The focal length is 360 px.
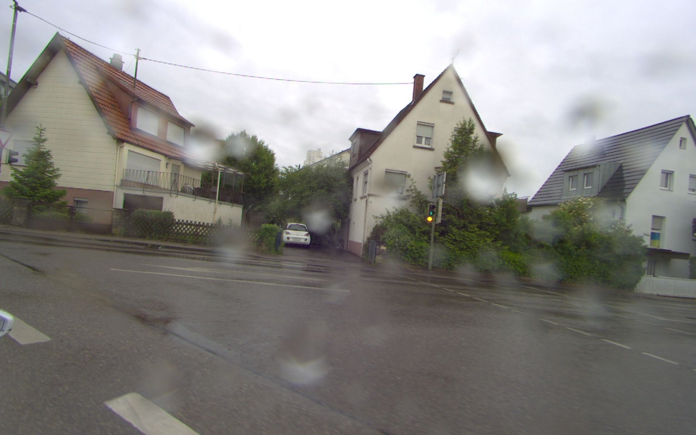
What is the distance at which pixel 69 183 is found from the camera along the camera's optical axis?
18.1 metres

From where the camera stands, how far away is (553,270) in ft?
59.7

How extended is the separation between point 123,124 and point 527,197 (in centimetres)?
3030

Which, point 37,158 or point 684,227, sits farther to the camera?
point 684,227

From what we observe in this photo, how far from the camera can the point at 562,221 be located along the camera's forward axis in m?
17.9

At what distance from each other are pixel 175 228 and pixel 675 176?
3058cm

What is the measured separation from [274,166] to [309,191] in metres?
11.7

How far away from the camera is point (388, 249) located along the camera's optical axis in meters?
16.6

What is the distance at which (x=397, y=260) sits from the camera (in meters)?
16.7

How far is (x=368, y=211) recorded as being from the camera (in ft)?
64.4

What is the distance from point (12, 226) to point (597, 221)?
28481 millimetres

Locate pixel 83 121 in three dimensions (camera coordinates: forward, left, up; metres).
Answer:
(18.07, 13.41, 5.12)

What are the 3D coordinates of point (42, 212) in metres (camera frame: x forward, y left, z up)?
(15.01, 12.87, 0.60)

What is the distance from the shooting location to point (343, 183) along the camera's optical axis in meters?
23.3

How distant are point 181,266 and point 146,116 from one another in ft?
48.1

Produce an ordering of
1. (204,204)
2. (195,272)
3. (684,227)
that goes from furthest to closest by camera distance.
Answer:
(684,227), (204,204), (195,272)

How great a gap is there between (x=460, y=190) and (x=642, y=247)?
33.6ft

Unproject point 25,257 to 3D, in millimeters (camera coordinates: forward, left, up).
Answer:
(7955, 7199, -642)

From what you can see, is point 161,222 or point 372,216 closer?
point 161,222

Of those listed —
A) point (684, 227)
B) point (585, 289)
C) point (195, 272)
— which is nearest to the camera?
point (195, 272)

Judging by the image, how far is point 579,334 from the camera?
23.2ft

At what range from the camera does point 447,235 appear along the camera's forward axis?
17.2m
